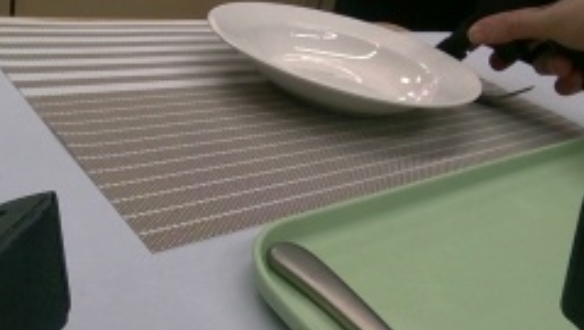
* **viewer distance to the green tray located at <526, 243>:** 0.284 metres
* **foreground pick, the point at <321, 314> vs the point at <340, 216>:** the point at <321, 314>
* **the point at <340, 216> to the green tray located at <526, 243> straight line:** 0.107 metres
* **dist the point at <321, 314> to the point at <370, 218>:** 0.081 metres
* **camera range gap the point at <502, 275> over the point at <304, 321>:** 0.073 metres
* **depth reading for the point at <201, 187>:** 0.261 metres
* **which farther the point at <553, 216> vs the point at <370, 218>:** the point at <553, 216>
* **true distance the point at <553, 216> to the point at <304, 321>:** 0.208 metres
